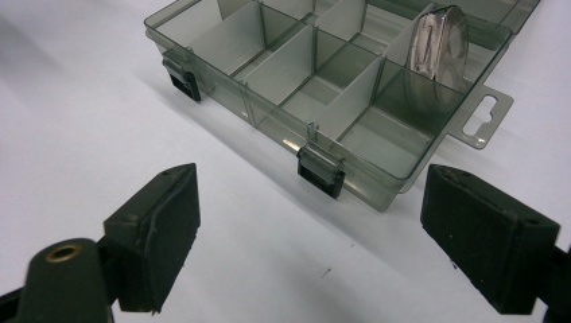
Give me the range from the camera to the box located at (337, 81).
About 20.5 cm.
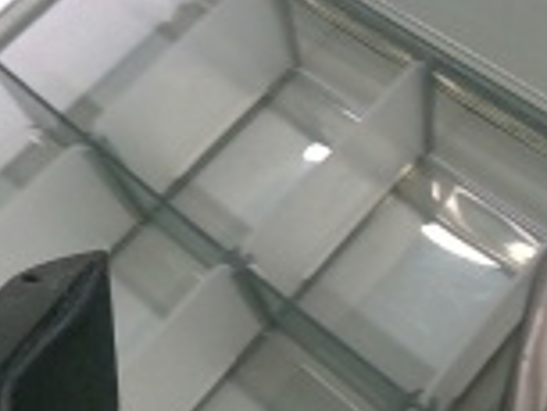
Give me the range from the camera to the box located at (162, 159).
About 20.9 cm.
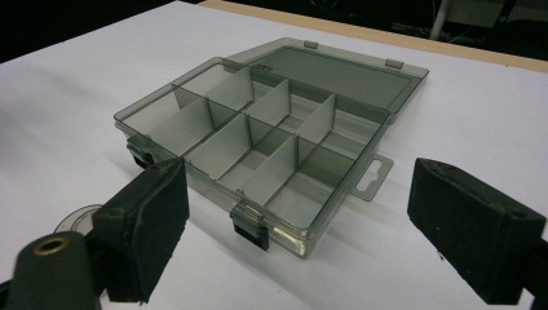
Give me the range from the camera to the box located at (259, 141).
About 24.4 cm.
